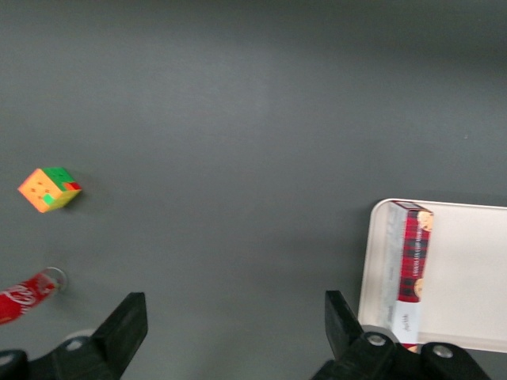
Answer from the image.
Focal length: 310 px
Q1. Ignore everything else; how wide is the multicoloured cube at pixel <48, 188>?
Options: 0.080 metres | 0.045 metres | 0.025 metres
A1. 0.080 metres

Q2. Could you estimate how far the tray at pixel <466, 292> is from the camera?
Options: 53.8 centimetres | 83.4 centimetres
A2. 53.8 centimetres

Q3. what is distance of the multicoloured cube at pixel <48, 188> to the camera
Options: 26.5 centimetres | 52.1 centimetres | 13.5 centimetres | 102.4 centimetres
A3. 52.1 centimetres

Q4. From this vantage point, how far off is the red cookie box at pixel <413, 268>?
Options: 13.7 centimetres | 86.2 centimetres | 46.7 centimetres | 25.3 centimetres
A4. 46.7 centimetres

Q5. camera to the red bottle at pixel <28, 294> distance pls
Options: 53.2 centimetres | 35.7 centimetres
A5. 53.2 centimetres

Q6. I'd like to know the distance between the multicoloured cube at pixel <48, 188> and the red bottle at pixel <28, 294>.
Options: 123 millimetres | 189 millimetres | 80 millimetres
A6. 189 millimetres

